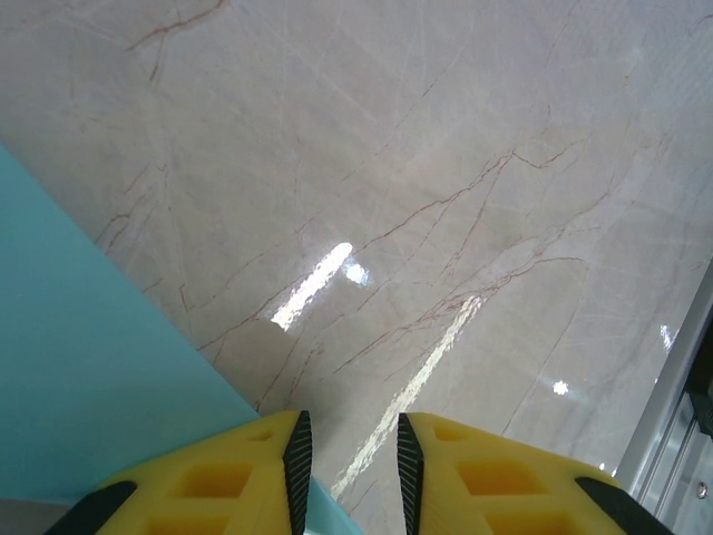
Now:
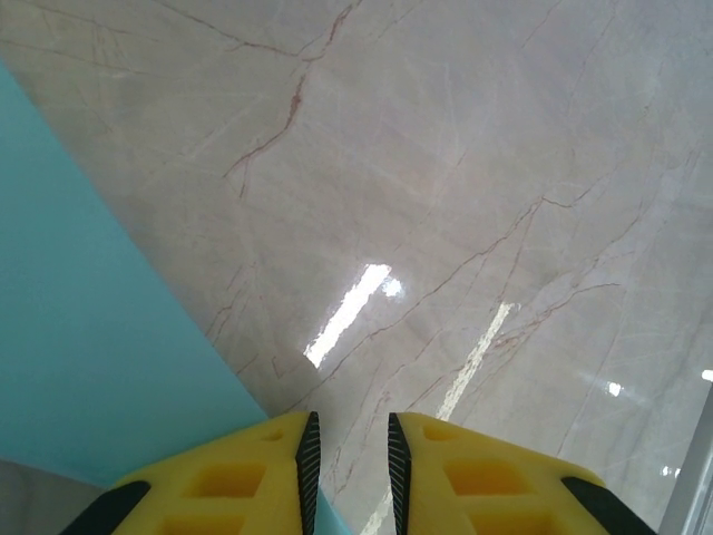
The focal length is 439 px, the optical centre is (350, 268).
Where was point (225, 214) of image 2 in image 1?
[129, 98]
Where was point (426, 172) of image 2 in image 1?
[386, 96]
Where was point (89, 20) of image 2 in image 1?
out of view
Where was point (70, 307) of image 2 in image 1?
out of view
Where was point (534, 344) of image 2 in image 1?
[490, 311]
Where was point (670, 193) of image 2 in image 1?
[640, 173]
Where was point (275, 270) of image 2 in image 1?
[191, 179]
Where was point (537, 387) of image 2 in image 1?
[490, 357]
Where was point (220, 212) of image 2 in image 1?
[121, 94]
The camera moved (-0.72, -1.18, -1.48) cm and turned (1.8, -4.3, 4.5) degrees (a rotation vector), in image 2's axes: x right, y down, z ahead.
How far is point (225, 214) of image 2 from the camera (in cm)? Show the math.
In image 1: (129, 98)
Lens distortion: small
With the camera's turn undone = (129, 98) rotated by (-1.8, 4.3, -4.5) degrees = (160, 135)
Parallax in y = 135 − 214 = -79 px
Pixels from centre = 135 − 268 = -133 px
Depth = (focal length × move down − pixels from centre × move ahead) / parallax = (439 × (-1.18) − (-133) × (-1.48)) / (-79) = (-518.02 − 196.84) / (-79) = -714.86 / (-79) = 9.0 cm
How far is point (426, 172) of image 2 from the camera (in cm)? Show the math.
In image 1: (386, 96)
Lens distortion: small
With the camera's turn undone = (386, 96) rotated by (-1.8, 4.3, -4.5) degrees = (406, 107)
Parallax in y = 107 − 172 = -65 px
Pixels from centre = 107 − 268 = -161 px
Depth = (focal length × move down − pixels from centre × move ahead) / parallax = (439 × (-1.18) − (-161) × (-1.48)) / (-65) = (-518.02 − 238.28) / (-65) = -756.3 / (-65) = 11.6 cm
